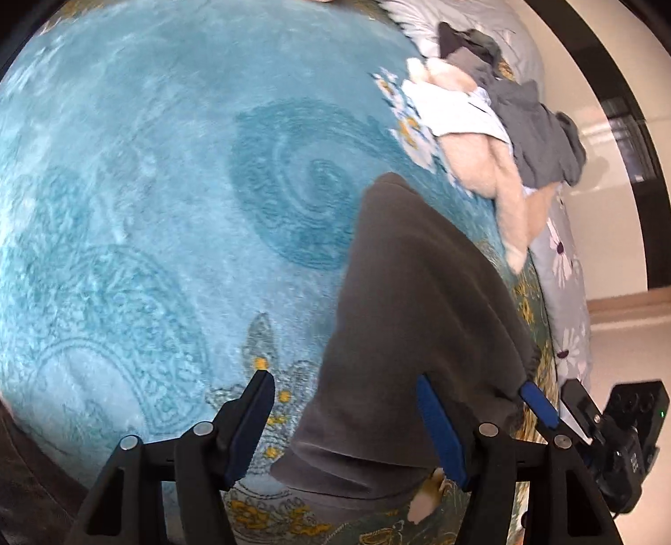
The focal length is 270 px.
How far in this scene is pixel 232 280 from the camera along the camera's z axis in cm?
15.0

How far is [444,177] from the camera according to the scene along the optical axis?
0.33 metres

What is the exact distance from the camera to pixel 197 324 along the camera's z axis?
5.25 inches

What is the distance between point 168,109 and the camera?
14.3 centimetres

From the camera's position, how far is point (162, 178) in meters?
0.14

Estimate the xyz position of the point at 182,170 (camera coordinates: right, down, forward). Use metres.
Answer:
(-0.096, -0.067, 0.145)

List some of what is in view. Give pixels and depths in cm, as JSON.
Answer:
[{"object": "teal patterned blanket", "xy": [161, 189], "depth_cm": 13.5}]

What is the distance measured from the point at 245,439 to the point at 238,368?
74mm

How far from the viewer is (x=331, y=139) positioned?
0.22m

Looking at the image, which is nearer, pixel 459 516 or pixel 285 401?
pixel 285 401

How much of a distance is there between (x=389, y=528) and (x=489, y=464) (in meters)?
0.22

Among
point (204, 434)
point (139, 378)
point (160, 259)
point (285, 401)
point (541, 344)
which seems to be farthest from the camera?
point (541, 344)

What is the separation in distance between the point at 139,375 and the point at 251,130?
0.586ft

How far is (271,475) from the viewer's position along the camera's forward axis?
128 millimetres

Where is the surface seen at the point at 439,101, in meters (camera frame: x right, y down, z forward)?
(0.143, -0.246, 0.309)

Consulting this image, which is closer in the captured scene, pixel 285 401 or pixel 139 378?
pixel 139 378

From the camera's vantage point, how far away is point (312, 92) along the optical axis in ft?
0.74

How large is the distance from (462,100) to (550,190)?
29.3 centimetres
